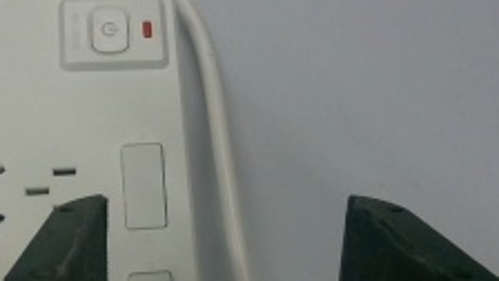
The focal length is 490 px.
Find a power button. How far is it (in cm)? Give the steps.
Pixel: (108, 18)
Edge pixels: (92, 30), (128, 30)
Size in the image = 128 − 92 = 36 px
Real size ≈ 1.3 cm
Depth = focal length × real size / size in the image = 490 × 1.3 / 36 = 17.7 cm
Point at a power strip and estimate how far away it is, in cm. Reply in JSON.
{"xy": [59, 101], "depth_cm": 16.9}
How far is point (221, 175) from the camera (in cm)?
17.6
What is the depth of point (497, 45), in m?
0.217
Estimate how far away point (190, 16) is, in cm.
19.9
